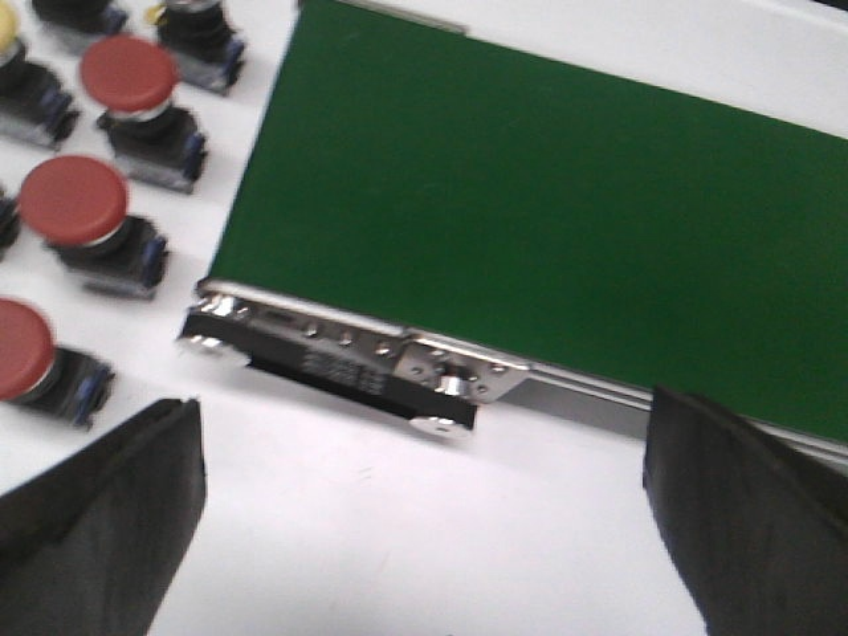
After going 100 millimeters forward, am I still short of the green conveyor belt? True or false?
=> true
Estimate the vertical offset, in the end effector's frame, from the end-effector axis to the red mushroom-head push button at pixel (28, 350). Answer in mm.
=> 25 millimeters down
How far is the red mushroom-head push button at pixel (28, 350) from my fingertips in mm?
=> ~172 millimeters
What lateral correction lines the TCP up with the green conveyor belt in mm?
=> 67 millimeters to the right
